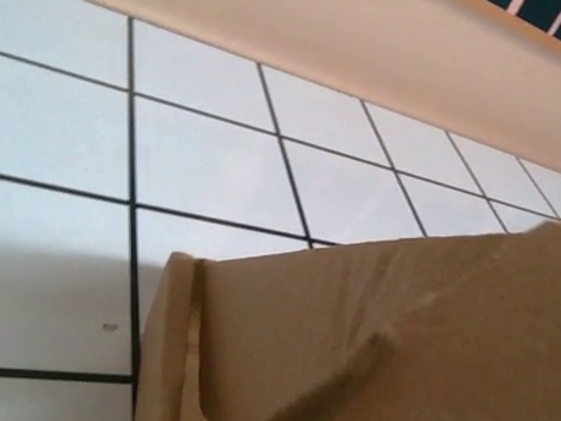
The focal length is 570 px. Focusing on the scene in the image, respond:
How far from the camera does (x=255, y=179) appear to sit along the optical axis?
13.84 inches

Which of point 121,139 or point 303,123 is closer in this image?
point 121,139

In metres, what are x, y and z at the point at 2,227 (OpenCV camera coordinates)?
(-0.114, 0.007, 0.247)

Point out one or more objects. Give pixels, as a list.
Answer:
- paper box (527, 418)

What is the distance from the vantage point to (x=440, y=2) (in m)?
0.507

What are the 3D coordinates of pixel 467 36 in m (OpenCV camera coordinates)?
(0.176, -0.162, 0.534)

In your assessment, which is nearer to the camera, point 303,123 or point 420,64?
point 303,123

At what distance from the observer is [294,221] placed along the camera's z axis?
1.108 ft

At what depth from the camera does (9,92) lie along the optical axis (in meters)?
0.312

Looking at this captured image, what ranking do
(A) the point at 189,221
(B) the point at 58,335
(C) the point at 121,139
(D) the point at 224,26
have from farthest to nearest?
(D) the point at 224,26
(C) the point at 121,139
(A) the point at 189,221
(B) the point at 58,335

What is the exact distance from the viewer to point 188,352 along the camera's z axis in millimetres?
217

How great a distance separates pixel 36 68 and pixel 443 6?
0.343 m

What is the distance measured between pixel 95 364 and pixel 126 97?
18.7 centimetres

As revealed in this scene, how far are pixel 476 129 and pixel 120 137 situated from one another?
0.412m

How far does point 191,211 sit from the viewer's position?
12.00 inches

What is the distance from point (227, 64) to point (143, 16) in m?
0.070

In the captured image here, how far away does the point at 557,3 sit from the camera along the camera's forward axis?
0.526m

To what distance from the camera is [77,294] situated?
237 millimetres
